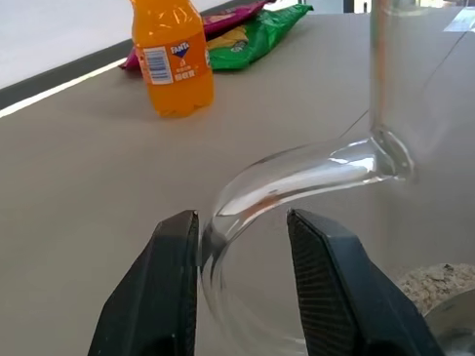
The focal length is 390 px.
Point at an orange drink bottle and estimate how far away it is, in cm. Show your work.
Position in the image: (168, 27)
Endpoints: (132, 40), (202, 25)
Apparent span = sqrt((202 - 132)^2 + (40 - 25)^2) = 72 px
Real span: about 6.7 cm
Distance from the camera = focal length * real span / apparent span = 390 * 6.7 / 72 = 36.3 cm
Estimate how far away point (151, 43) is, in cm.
35.1
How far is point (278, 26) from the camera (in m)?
0.518
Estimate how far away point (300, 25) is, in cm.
58.6
